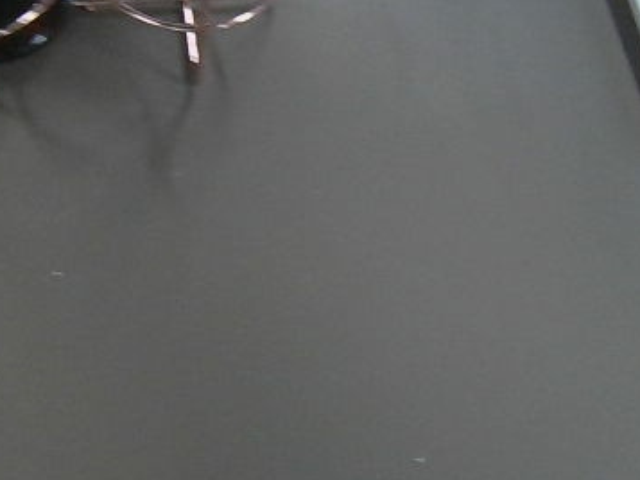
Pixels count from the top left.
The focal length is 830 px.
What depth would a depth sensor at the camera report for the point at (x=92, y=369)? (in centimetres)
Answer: 33.5 cm
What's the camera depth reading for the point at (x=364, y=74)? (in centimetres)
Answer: 38.5 cm
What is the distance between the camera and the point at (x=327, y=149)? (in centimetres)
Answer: 37.5 cm
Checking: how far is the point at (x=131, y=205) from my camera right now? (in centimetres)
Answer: 35.1 cm
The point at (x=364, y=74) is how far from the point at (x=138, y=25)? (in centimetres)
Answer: 10.1 cm
